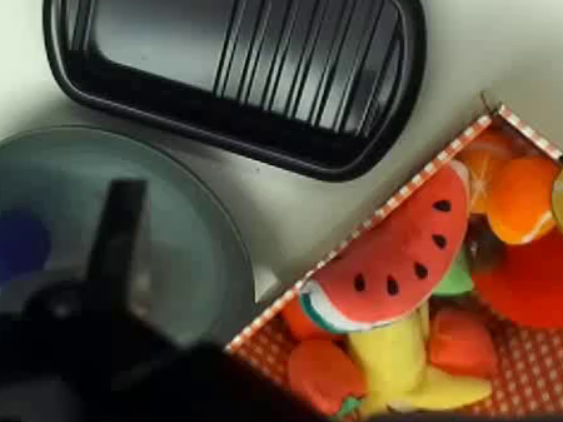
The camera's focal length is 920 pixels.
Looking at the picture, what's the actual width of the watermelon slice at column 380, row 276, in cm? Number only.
4.9
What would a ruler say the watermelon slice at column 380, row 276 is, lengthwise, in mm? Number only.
114
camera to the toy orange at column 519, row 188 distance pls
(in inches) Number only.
21.2
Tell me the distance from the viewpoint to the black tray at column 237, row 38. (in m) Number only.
0.643
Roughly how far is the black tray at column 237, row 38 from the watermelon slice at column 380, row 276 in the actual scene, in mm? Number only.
202
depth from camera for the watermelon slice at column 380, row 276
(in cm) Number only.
52.3
